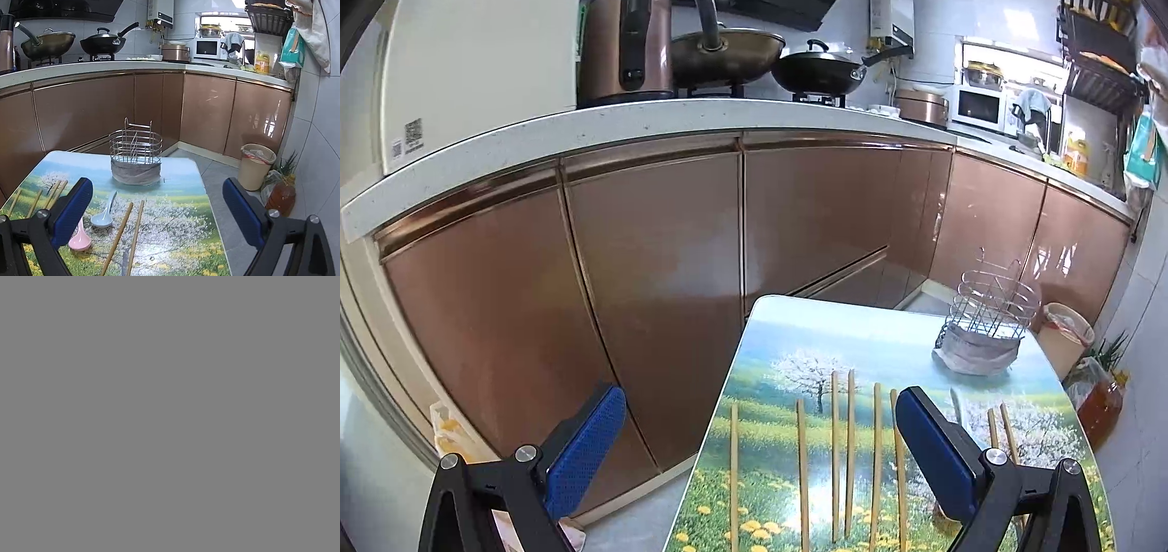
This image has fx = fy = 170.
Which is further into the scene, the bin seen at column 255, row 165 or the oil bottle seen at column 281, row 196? Seen from the camera, of the bin seen at column 255, row 165 and the oil bottle seen at column 281, row 196 the further one is the bin.
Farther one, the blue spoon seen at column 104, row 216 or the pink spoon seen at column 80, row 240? Of the blue spoon seen at column 104, row 216 and the pink spoon seen at column 80, row 240, the camera is farther from the blue spoon.
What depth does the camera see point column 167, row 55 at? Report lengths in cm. The camera sees point column 167, row 55 at a depth of 160.5 centimeters.
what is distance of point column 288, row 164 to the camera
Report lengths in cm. The camera sees point column 288, row 164 at a depth of 89.5 centimeters.
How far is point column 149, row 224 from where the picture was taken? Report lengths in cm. Point column 149, row 224 sits 34.6 centimeters from the camera.
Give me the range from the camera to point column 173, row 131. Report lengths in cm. The scene depth at point column 173, row 131 is 144.4 centimeters.
